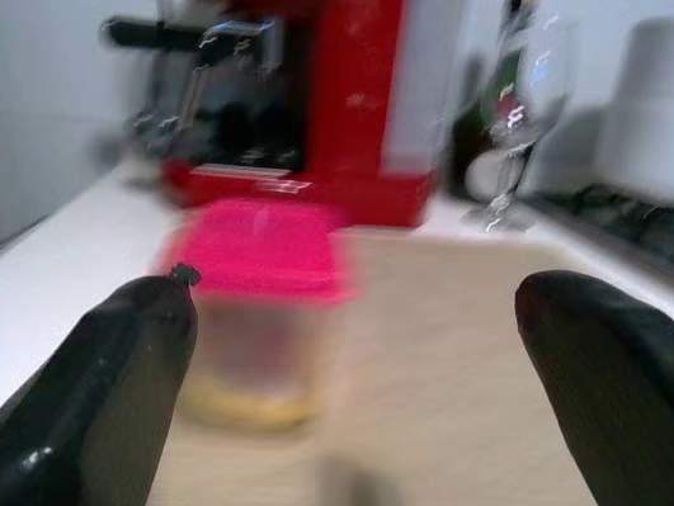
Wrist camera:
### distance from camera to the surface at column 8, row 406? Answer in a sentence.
The depth is 2.4 inches.

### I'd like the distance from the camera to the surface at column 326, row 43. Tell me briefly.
Looks like 15.7 inches.

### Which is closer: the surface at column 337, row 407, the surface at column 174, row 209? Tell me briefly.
The surface at column 337, row 407.

